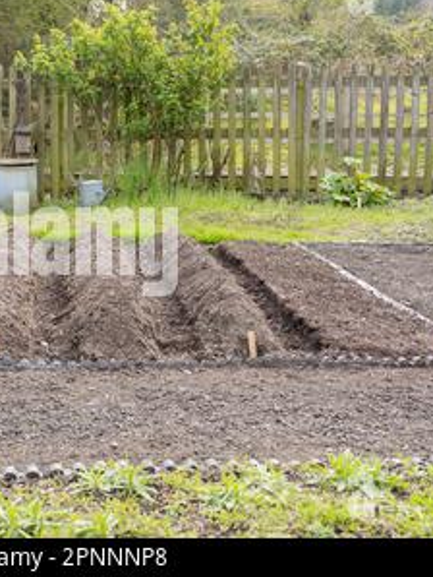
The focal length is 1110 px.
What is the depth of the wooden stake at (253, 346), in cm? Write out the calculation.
Opposite edges: (251, 330), (253, 359)
True span ~ 16.6 cm
Apparent span = sqrt((253 - 251)**2 + (359 - 330)**2) = 29 px
Depth = focal length * true span / apparent span = 1110 * 16.6 / 29 = 635.4 cm
